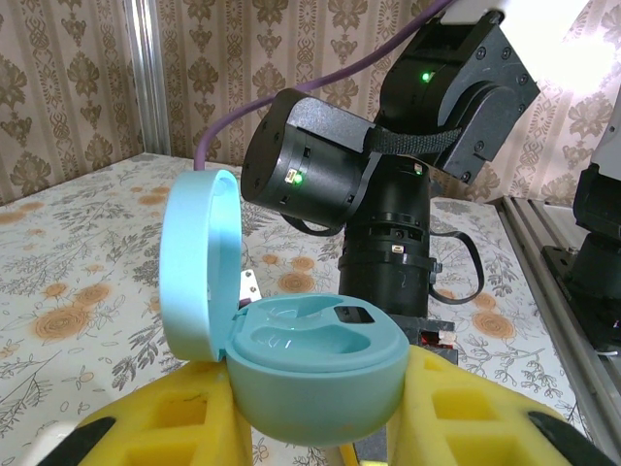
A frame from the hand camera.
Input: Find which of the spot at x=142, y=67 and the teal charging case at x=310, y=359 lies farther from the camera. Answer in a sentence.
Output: Comparing how far the spot at x=142, y=67 and the teal charging case at x=310, y=359 are from the camera, the farther is the spot at x=142, y=67.
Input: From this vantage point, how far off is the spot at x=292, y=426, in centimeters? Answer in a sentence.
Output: The z-distance from the camera to the spot at x=292, y=426 is 6.7 centimeters.
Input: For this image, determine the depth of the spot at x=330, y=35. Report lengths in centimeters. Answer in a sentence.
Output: The depth of the spot at x=330, y=35 is 66.4 centimeters.
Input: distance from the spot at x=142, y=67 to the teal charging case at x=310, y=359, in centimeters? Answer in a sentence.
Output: The estimated distance from the teal charging case at x=310, y=359 to the spot at x=142, y=67 is 84.9 centimeters.
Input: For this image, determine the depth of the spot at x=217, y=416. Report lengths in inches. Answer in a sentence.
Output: The camera is separated from the spot at x=217, y=416 by 2.4 inches.
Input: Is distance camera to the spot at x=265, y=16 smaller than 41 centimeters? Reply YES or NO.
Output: NO.
